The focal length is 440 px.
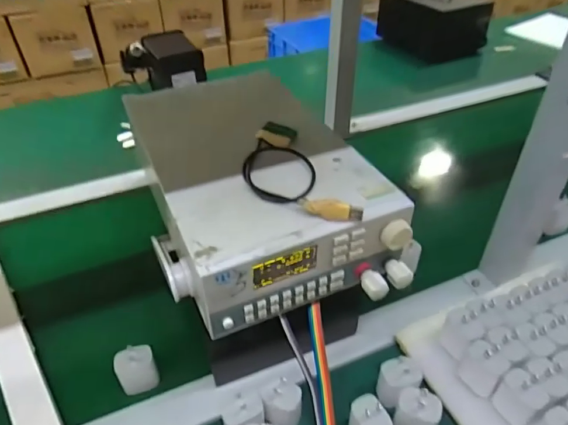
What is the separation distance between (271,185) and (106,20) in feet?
6.08

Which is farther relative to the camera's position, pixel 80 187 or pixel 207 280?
pixel 80 187

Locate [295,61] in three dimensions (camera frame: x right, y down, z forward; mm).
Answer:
(37, -494, 1446)

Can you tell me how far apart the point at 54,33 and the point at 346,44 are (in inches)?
64.08

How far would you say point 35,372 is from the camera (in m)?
0.49

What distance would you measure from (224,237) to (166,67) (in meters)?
0.64

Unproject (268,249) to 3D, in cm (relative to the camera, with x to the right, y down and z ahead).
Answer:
(-1.3, 3.2, 38.3)

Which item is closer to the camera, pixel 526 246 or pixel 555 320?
pixel 555 320

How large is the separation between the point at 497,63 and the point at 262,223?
105.0 centimetres

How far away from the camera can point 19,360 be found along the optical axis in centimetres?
50.6

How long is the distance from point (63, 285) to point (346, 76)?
0.59 meters

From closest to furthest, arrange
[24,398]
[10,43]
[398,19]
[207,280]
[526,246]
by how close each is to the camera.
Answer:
1. [207,280]
2. [24,398]
3. [526,246]
4. [398,19]
5. [10,43]

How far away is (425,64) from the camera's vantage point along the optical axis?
4.168 feet

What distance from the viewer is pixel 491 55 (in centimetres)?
120.4

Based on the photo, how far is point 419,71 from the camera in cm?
127.4

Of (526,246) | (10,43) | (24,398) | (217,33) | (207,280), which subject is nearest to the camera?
(207,280)

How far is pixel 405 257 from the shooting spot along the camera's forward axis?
62.0cm

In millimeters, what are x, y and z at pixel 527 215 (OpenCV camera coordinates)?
(285, 3, 520)

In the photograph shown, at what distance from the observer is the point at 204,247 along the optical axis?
1.257 ft

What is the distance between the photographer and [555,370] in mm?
441

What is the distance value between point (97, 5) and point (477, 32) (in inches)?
60.58

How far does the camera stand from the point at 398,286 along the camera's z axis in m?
0.44
